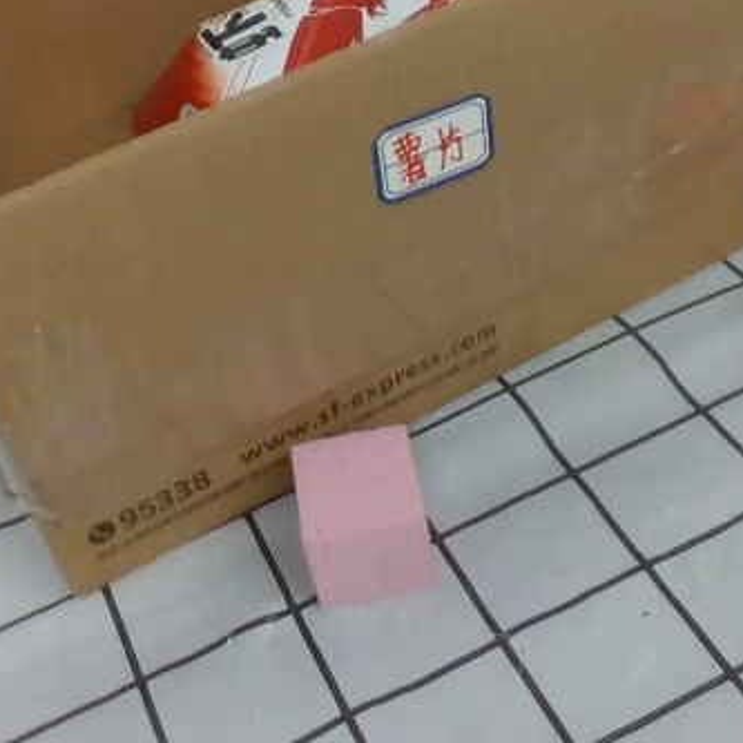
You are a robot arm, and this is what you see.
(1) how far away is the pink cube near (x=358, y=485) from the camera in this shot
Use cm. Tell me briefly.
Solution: Depth: 39.0 centimeters.
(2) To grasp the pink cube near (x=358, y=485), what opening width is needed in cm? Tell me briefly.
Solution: 3.5 centimeters, roughly.
